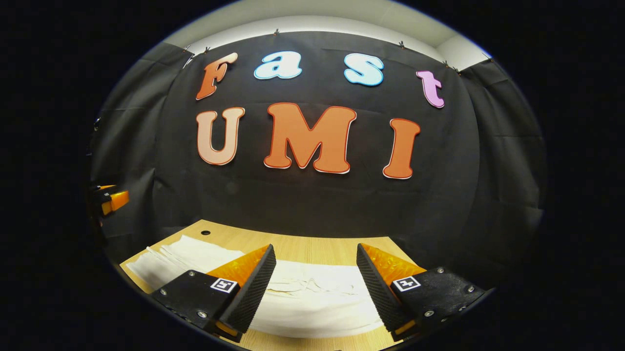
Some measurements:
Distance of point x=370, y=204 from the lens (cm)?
Seen from the camera, point x=370, y=204 lies at a depth of 70.0 centimetres.

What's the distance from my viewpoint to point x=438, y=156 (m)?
Point x=438, y=156 is at a depth of 0.622 metres.

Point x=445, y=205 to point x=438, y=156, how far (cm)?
Point x=445, y=205 and point x=438, y=156 sit about 34.9 centimetres from each other.

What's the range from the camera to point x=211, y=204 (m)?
The camera sees point x=211, y=204 at a depth of 0.700 metres.

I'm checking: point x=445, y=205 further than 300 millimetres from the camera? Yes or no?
yes

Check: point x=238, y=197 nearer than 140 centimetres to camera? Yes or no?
yes

